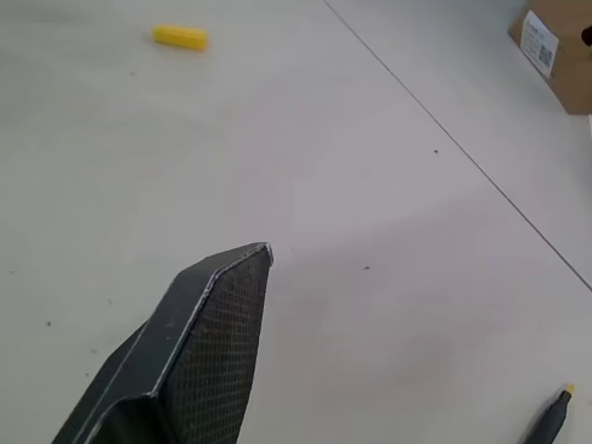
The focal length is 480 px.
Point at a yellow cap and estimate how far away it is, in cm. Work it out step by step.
Location: (174, 35)
Opposite edges: (154, 32), (207, 40)
Size in the image = √((207 - 154)² + (40 - 32)²) = 54 px
Real size ≈ 3.2 cm
Depth = focal length × real size / size in the image = 480 × 3.2 / 54 = 28.4 cm
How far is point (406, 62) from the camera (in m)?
0.363
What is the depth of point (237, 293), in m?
0.083
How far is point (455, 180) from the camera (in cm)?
29.6
